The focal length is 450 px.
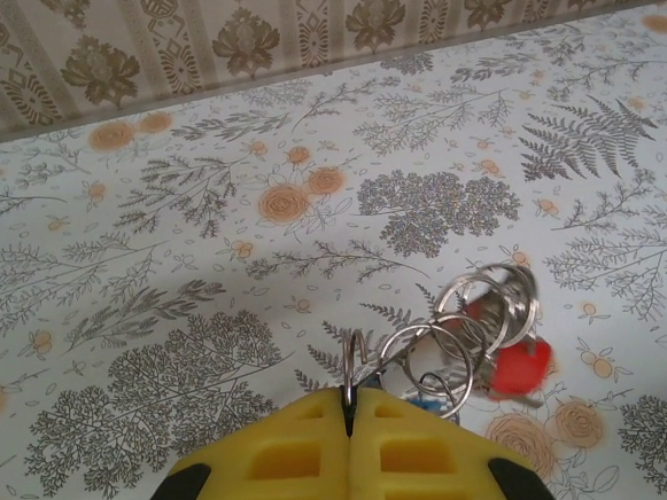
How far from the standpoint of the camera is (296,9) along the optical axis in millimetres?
443

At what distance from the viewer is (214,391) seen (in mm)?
280

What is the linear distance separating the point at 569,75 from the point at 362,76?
217 mm

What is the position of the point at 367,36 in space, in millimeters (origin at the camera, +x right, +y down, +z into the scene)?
(38, -237, 491)

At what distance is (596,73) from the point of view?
45.8 cm

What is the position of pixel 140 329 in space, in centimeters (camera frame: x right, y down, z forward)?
(-13.1, 5.4, 30.4)

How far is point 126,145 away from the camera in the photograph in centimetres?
40.4

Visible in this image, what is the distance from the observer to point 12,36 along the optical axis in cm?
38.2

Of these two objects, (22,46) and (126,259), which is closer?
(126,259)

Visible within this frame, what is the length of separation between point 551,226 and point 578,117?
0.144m

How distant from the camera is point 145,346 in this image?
29.7 centimetres

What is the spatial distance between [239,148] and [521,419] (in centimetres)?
30.7

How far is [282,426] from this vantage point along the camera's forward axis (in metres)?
0.075

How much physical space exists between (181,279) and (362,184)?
16.2cm

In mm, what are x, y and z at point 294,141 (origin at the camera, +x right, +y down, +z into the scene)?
(-35, -98, 404)

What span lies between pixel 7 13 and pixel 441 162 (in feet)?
1.253

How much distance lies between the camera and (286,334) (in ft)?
0.986

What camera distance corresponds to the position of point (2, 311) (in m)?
0.313

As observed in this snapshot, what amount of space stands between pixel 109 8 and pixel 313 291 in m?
0.310

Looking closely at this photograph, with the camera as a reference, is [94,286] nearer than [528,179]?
Yes

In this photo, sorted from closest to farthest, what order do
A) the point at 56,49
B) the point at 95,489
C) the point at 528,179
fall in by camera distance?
the point at 95,489, the point at 528,179, the point at 56,49

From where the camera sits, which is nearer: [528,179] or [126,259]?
[126,259]

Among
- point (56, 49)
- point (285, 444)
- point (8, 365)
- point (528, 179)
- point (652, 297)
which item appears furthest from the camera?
point (56, 49)
